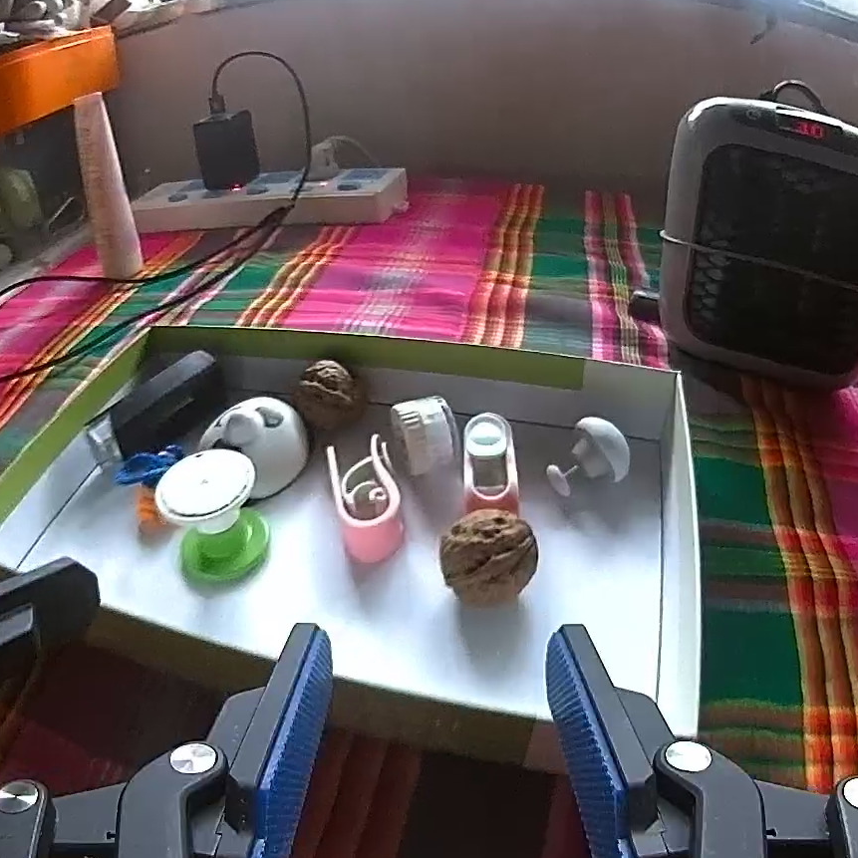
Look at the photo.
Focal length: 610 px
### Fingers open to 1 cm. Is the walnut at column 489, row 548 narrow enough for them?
no

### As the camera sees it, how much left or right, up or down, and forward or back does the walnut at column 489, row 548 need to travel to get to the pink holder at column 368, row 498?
left by 4 cm, up by 1 cm and forward by 3 cm

